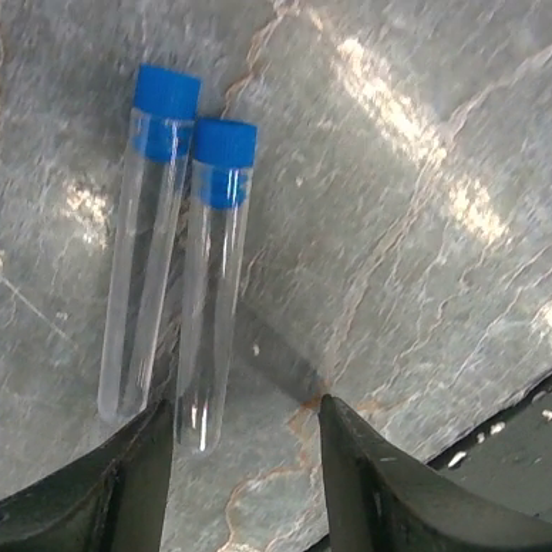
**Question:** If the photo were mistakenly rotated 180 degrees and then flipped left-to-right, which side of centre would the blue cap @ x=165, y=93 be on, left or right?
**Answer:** left

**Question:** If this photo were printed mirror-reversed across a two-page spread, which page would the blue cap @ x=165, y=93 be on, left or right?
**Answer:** right

